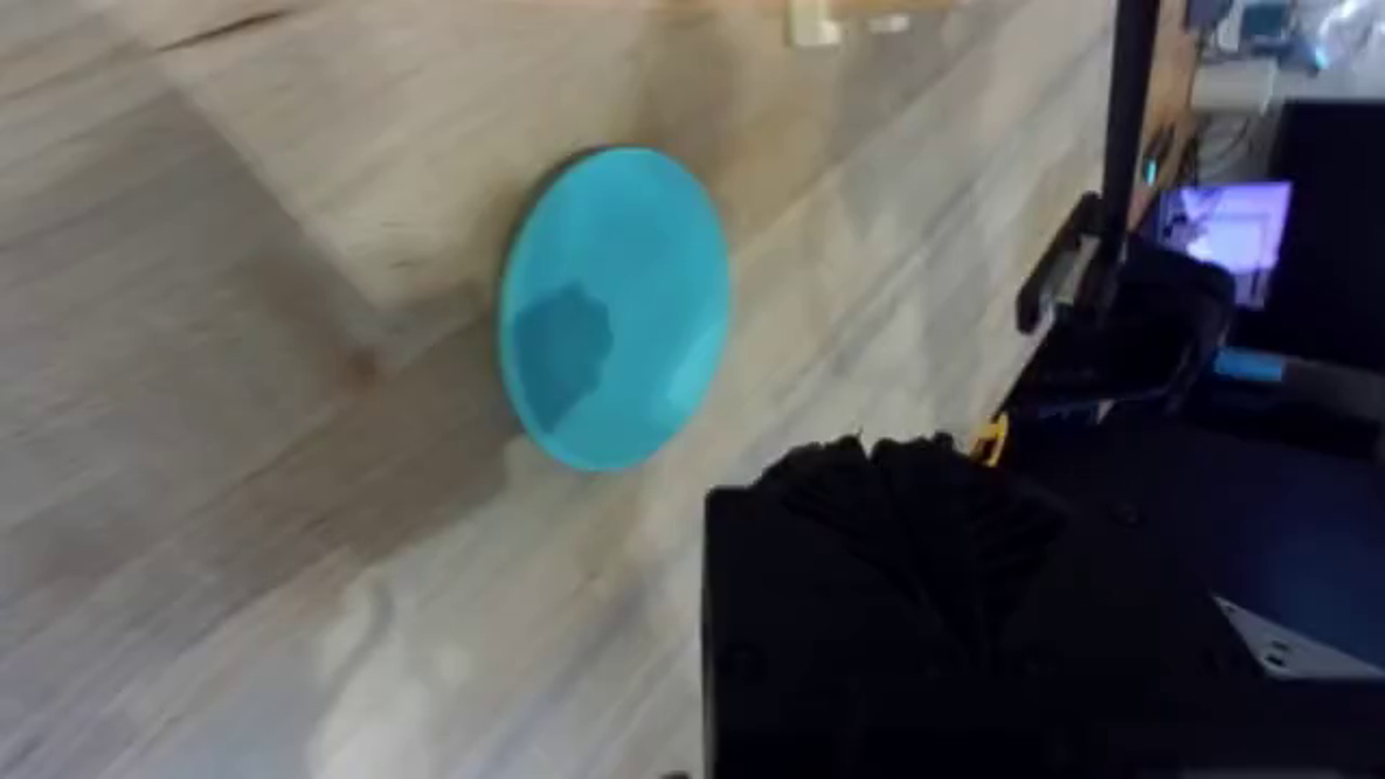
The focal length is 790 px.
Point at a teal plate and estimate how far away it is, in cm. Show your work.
Position in the image: (617, 278)
Endpoints: (614, 150), (614, 468)
Apparent span = 468 - 150 = 318 px
Real span ~ 11.3 cm
Depth = focal length * real span / apparent span = 790 * 11.3 / 318 = 28.1 cm
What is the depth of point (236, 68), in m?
0.18
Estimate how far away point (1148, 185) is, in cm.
177.0
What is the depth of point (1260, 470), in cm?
170.5
